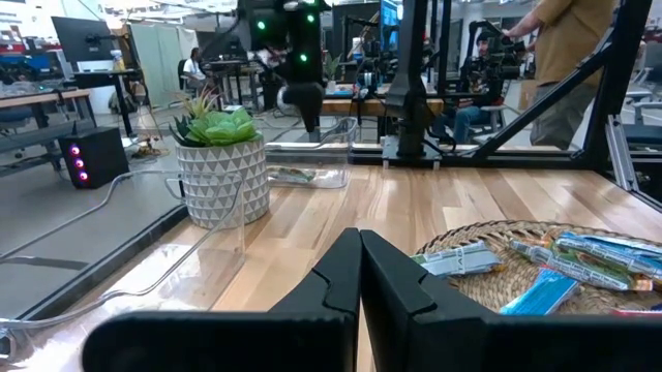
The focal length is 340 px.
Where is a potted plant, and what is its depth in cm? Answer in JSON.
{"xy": [219, 140], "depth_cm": 46.4}
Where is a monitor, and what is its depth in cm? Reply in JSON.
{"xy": [84, 34], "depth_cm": 371.9}
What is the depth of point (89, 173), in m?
3.210
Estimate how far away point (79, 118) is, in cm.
359.0
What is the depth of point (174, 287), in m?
0.380
